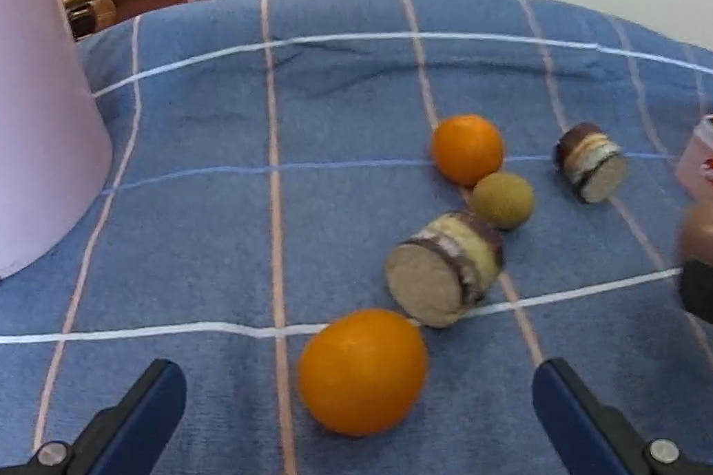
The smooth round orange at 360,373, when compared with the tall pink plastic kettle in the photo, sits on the right.
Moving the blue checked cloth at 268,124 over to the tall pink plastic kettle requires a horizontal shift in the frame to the left.
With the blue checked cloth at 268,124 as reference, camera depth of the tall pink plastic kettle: closer.
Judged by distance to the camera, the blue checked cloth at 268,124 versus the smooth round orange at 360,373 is farther.
